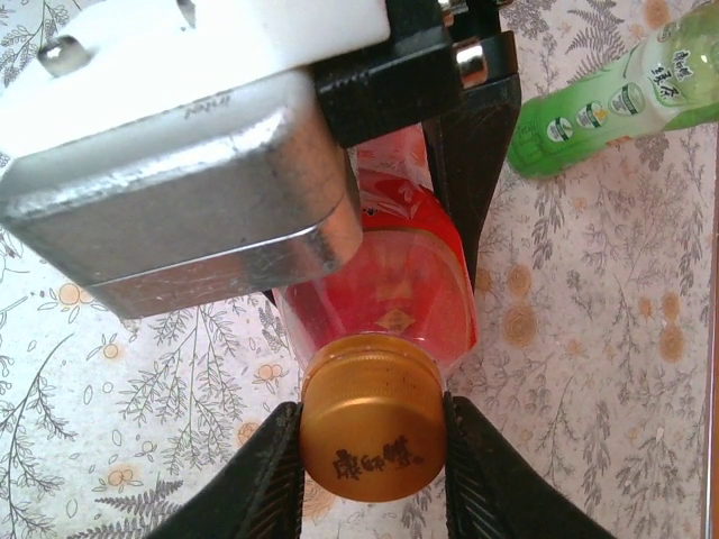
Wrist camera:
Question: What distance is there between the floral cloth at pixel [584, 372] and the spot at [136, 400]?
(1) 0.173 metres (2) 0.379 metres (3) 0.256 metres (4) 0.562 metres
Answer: (2)

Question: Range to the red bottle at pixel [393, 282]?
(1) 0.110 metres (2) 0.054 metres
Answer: (1)

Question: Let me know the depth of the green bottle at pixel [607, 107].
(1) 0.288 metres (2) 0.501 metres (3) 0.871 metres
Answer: (1)

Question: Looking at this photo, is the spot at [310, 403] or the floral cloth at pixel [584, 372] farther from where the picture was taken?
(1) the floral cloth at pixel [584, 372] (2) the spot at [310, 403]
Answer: (1)

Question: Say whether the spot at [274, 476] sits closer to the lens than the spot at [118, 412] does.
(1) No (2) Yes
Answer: (2)

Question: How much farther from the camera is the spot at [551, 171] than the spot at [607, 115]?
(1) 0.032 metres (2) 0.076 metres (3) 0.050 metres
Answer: (2)

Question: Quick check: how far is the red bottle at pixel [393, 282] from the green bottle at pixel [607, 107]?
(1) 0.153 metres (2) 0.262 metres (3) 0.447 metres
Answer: (2)

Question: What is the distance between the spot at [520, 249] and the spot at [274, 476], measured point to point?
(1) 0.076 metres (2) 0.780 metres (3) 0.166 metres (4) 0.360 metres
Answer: (4)

